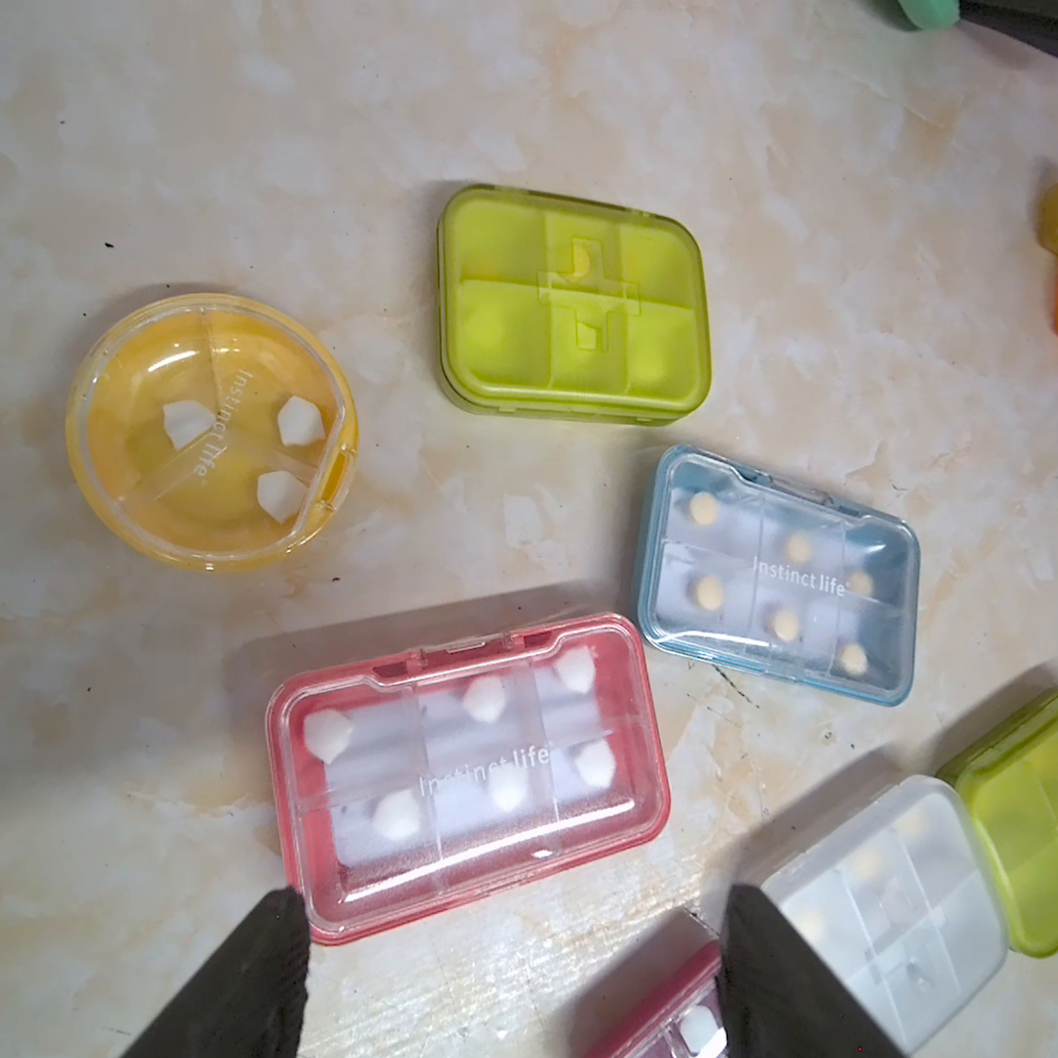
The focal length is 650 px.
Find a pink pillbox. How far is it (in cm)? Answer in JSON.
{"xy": [465, 775], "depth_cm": 18.7}
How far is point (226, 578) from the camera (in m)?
0.194
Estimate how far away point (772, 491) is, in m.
0.234
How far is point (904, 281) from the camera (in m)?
0.298
